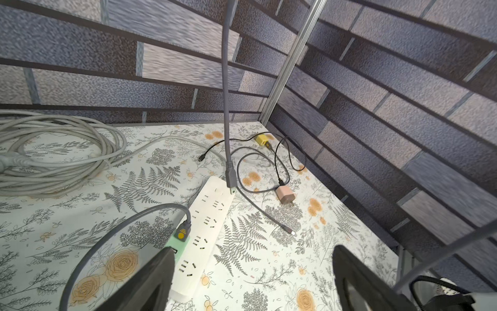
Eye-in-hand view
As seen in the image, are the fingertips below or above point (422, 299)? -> Above.
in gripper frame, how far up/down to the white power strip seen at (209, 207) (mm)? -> 167 mm down.
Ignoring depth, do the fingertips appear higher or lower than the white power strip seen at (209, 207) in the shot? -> Lower.
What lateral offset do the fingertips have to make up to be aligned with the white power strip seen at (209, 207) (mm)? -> 85 mm to the left.
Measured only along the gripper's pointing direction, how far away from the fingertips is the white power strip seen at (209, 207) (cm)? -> 21 cm.
